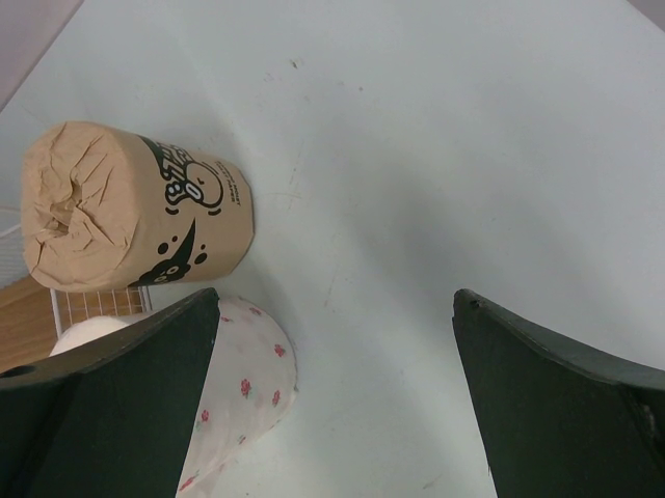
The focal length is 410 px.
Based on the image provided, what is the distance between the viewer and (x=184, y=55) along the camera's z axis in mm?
348

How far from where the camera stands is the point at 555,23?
9.39 inches

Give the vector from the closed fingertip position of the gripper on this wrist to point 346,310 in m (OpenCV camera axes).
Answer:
(0.008, 0.024, 0.129)

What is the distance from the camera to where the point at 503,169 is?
0.245 m

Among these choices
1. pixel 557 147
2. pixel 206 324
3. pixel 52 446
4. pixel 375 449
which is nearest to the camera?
pixel 52 446

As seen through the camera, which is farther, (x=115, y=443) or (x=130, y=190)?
(x=130, y=190)

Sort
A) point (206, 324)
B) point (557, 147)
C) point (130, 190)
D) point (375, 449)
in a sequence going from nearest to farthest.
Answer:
1. point (206, 324)
2. point (130, 190)
3. point (557, 147)
4. point (375, 449)

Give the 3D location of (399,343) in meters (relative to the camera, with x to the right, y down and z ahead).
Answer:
(0.040, 0.060, 0.264)

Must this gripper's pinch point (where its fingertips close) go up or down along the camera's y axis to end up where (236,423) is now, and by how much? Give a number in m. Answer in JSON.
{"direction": "down", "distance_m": 0.079}

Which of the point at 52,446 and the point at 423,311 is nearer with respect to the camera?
the point at 52,446

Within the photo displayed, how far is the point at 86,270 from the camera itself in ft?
0.723

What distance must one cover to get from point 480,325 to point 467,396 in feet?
0.478

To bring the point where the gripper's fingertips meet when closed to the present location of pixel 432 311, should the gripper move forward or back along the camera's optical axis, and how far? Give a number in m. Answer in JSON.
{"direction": "forward", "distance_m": 0.107}

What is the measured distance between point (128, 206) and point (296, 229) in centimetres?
11.7

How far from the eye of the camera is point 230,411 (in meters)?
0.218

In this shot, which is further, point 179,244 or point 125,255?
point 179,244

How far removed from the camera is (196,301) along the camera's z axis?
12.8 centimetres

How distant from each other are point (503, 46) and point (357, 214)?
138mm

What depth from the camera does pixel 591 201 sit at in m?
0.227

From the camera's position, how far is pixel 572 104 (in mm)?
233

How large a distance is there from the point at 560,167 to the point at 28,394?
0.257m

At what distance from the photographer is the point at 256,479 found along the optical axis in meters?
0.299

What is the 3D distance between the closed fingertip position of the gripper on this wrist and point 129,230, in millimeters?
128

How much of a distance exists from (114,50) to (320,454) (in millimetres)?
401

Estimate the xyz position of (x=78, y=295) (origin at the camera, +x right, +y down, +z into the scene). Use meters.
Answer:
(-0.229, 0.039, 0.355)

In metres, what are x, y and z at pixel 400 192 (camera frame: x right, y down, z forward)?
(0.042, -0.039, 0.269)

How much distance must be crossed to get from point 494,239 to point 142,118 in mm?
315
